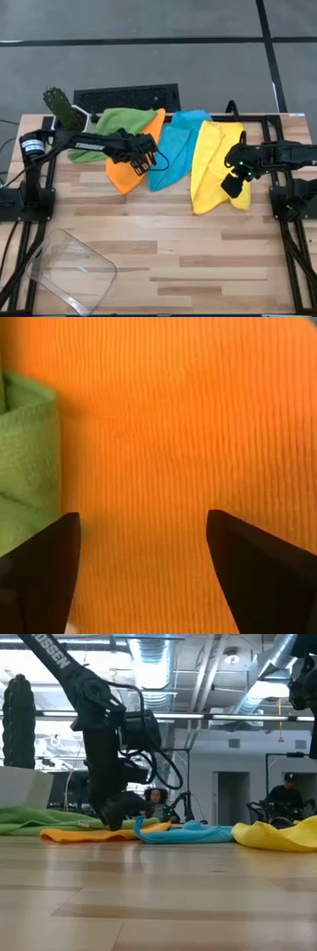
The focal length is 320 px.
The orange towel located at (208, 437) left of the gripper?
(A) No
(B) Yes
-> (A) No
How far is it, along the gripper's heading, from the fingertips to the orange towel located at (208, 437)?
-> 1.2 centimetres
